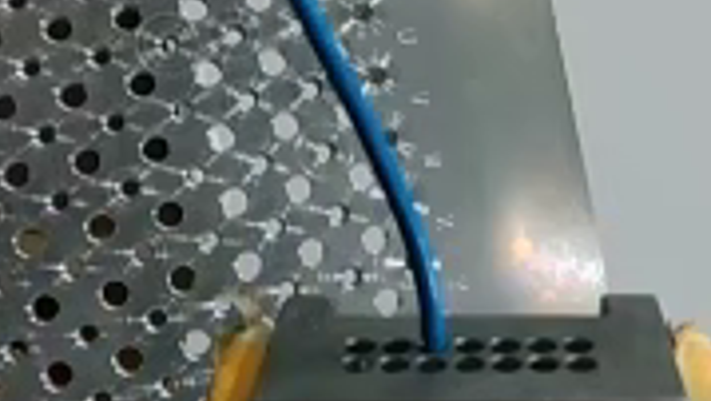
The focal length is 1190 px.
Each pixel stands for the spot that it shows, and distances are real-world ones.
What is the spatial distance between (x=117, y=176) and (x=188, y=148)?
0.02 meters

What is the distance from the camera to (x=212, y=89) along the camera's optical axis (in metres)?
0.37

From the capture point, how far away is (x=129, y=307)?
1.187 feet

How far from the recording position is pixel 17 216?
0.36 m

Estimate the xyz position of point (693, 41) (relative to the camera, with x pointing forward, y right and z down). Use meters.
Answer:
(0.392, 0.113, -0.053)

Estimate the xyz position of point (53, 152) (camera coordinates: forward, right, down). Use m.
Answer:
(0.360, -0.088, -0.014)

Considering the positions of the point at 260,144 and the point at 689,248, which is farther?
the point at 689,248

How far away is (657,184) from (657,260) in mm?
25

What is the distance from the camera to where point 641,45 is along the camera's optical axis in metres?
0.39

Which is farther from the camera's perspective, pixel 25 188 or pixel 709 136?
pixel 709 136

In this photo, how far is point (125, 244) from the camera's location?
1.188 feet

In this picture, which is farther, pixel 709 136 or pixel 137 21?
pixel 709 136

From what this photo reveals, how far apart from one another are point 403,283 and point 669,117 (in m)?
0.11

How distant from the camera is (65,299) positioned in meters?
0.36

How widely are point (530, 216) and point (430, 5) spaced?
0.07m

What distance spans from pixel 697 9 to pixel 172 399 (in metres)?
0.21

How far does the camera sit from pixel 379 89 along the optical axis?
0.37 meters

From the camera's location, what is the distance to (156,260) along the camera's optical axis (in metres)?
0.36

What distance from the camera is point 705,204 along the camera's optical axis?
395 millimetres

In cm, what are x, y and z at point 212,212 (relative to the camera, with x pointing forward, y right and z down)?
(36.6, -4.3, 0.4)

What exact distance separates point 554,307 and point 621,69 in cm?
8.2
